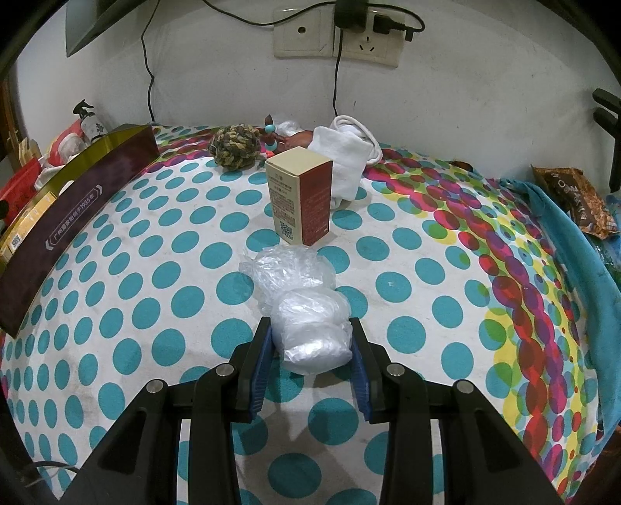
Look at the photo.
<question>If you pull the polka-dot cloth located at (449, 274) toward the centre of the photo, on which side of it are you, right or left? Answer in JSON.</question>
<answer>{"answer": "left"}</answer>
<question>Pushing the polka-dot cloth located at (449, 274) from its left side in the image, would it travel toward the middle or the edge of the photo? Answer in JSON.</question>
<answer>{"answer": "the edge"}</answer>
